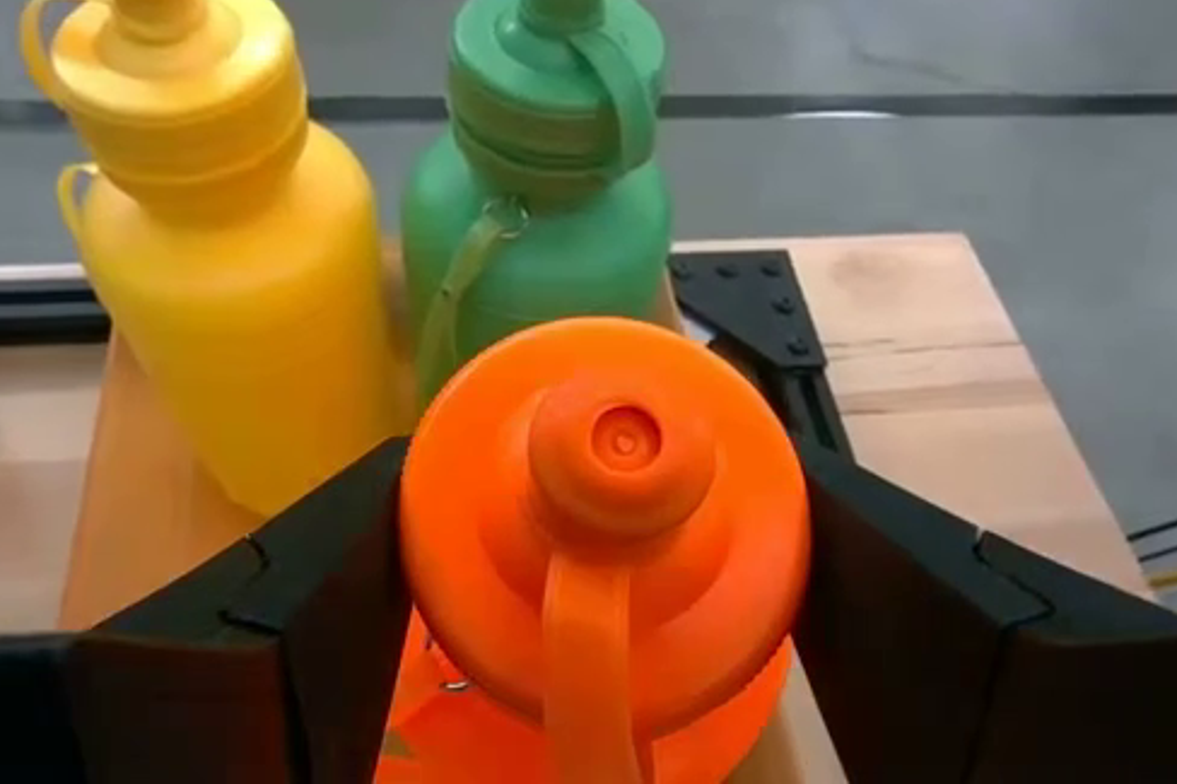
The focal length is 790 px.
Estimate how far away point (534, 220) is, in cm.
18.6
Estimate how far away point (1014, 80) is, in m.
1.888
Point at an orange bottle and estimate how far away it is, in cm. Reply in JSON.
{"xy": [609, 502], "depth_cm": 7.2}
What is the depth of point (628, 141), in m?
0.162
